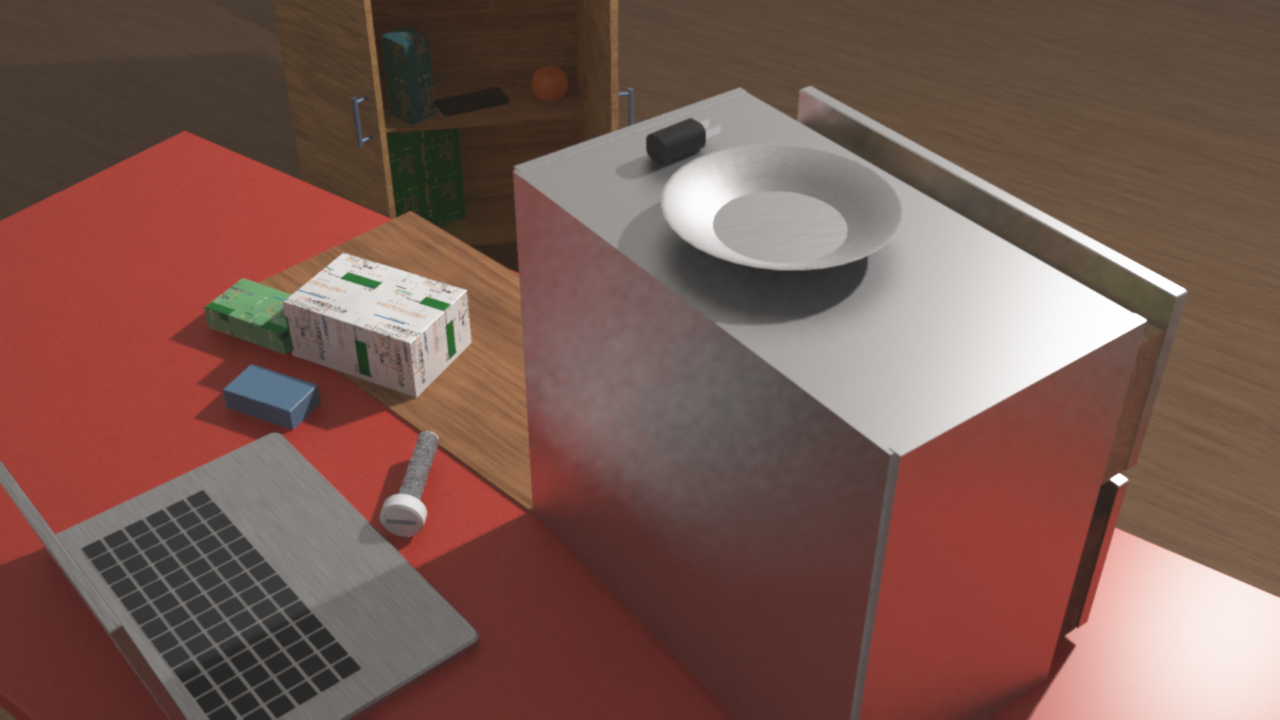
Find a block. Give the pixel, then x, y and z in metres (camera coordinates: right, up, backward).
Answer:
(272, 396), at (-0.347, -0.035, -1.320)

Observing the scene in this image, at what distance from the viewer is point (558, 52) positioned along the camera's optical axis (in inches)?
124.69

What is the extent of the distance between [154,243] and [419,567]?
616 mm

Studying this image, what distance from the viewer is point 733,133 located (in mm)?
1065

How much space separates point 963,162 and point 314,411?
2558 millimetres

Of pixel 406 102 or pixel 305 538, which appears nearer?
pixel 305 538

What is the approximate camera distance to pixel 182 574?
115.2cm

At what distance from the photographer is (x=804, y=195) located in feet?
3.232

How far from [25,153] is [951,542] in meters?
3.301

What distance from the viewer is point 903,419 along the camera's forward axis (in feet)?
2.615

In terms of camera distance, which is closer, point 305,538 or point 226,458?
point 305,538

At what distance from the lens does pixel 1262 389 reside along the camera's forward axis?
283.3 cm

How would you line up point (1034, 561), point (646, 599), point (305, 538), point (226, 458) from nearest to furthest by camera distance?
point (1034, 561) < point (646, 599) < point (305, 538) < point (226, 458)

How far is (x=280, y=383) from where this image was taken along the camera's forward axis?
1.336 meters

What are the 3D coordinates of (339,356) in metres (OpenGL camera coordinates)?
(-0.295, 0.003, -1.370)

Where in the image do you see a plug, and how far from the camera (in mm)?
(679, 139), 1021 mm

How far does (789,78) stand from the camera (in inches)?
154.94

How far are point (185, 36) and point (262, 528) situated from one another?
330.3 centimetres

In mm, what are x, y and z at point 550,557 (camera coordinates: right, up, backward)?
(-76, -168, -1187)
